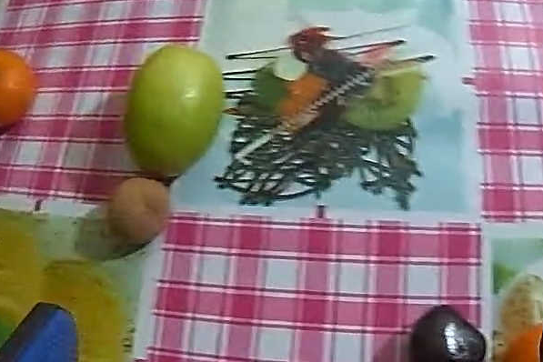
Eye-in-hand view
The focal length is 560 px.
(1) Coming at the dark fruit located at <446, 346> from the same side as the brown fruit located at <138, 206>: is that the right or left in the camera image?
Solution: left
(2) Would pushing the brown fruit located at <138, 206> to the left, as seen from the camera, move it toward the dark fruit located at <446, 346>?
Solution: no
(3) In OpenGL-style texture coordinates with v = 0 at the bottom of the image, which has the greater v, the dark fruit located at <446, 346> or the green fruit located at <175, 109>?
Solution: the green fruit
